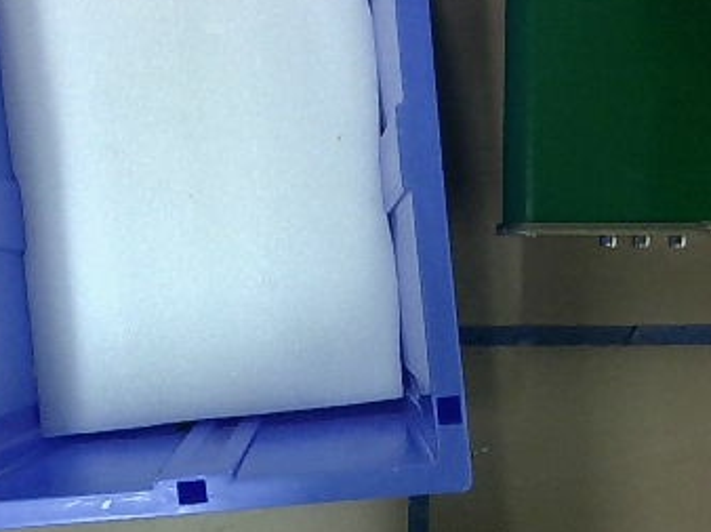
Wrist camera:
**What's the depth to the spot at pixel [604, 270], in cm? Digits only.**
48.2

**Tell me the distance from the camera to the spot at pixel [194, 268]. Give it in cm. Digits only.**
44.4

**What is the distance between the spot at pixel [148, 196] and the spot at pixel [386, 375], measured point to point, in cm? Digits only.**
13.6

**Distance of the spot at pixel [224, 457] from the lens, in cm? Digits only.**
37.1

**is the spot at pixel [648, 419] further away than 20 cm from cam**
Yes.

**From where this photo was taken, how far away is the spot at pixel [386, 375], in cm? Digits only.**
44.5

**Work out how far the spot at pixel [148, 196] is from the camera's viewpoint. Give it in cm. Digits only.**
44.4

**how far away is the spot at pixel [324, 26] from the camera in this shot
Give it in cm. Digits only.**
44.7

